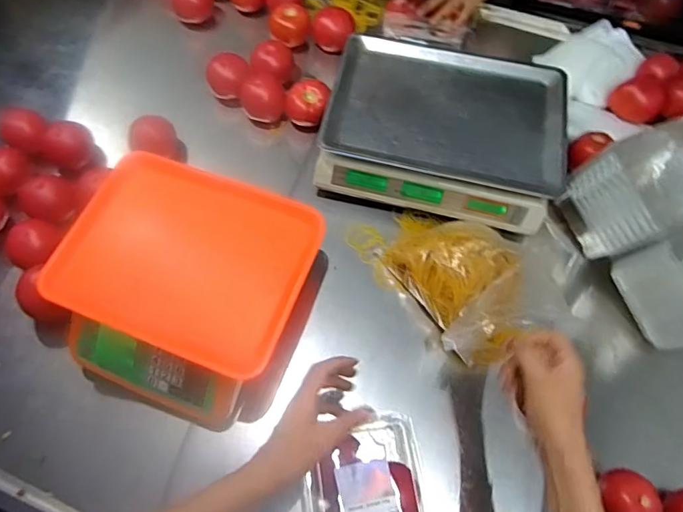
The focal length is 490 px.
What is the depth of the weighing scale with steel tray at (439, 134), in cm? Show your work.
Opposite edges: (320, 124), (567, 170)
Actual span ~ 38.7 cm
Apparent span = sqrt((567 - 320)**2 + (170 - 124)**2) = 251 px
Distance from the camera = focal length * actual span / apparent span = 490 * 38.7 / 251 = 75.5 cm
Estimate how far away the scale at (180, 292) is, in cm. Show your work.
Opposite edges: (65, 234), (283, 333)
Actual span ~ 31.0 cm
Apparent span = sqrt((283 - 65)**2 + (333 - 234)**2) = 239 px
Distance from the camera = focal length * actual span / apparent span = 490 * 31.0 / 239 = 63.6 cm
